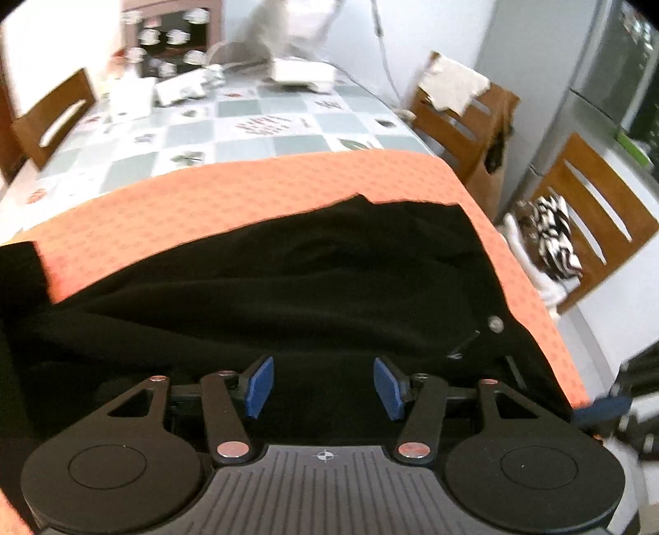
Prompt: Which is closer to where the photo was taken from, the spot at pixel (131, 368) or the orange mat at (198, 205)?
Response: Checking the spot at pixel (131, 368) against the orange mat at (198, 205), the one with less depth is the spot at pixel (131, 368).

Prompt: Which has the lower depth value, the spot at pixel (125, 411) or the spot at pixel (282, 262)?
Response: Comparing how far the spot at pixel (125, 411) and the spot at pixel (282, 262) are from the camera, the nearer is the spot at pixel (125, 411).

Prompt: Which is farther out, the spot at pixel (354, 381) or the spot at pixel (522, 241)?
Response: In terms of distance to the camera, between the spot at pixel (354, 381) and the spot at pixel (522, 241) the larger belongs to the spot at pixel (522, 241).

